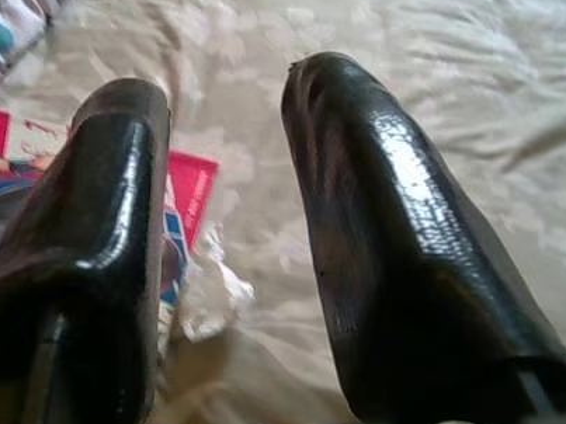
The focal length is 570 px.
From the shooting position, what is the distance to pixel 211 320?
31.9 centimetres

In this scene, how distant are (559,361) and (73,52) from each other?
1.555 feet

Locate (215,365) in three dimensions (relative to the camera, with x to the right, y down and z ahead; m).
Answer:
(-0.040, 0.088, 0.326)

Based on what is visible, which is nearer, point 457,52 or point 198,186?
point 198,186

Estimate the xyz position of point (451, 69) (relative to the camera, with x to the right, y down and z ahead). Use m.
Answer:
(0.152, -0.130, 0.529)

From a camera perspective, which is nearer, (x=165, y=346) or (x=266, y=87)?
(x=165, y=346)

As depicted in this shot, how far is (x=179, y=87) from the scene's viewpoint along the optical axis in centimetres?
45.5

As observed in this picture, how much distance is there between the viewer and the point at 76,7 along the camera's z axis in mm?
505

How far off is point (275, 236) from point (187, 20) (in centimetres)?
25.2

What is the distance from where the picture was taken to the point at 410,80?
0.510 meters

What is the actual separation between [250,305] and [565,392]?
11.11 inches

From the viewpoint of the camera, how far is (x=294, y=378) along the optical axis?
1.093ft

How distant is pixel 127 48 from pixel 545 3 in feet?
1.496

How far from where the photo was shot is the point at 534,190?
0.446 meters

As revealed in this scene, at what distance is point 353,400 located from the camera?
90 millimetres

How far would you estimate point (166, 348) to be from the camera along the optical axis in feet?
1.048

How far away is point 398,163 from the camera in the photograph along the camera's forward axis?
0.232 feet

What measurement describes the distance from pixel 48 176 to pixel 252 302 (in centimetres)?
28.1

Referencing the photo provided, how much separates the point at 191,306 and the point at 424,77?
315mm

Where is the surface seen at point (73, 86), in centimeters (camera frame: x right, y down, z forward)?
(-17.0, -10.1, 43.8)

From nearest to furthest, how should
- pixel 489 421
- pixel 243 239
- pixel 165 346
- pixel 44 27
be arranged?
1. pixel 489 421
2. pixel 165 346
3. pixel 243 239
4. pixel 44 27

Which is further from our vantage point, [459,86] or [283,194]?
[459,86]

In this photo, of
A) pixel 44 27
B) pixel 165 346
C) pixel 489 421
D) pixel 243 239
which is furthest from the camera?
pixel 44 27
